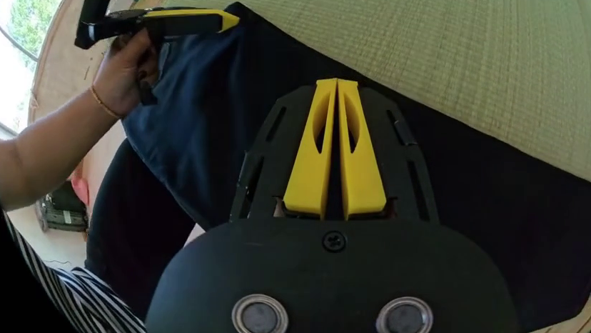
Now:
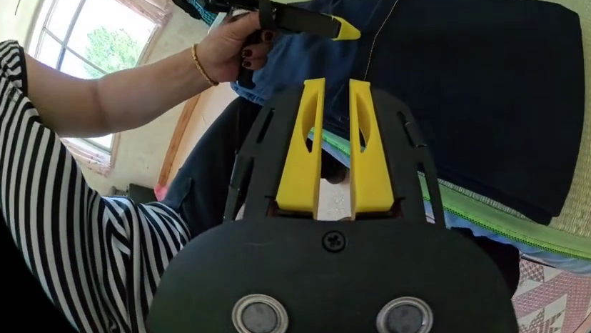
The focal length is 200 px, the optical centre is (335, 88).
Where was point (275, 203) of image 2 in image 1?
on the gripper
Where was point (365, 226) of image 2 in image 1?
on the gripper
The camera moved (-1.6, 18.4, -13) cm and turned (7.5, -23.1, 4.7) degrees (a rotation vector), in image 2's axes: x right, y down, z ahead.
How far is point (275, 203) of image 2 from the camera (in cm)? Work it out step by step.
Same point in image 1: it moves with the camera, so can't triangulate
Depth ≈ 6.1 cm
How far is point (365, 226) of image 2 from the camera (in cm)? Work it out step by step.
Same point in image 1: it moves with the camera, so can't triangulate
Depth ≈ 4.8 cm
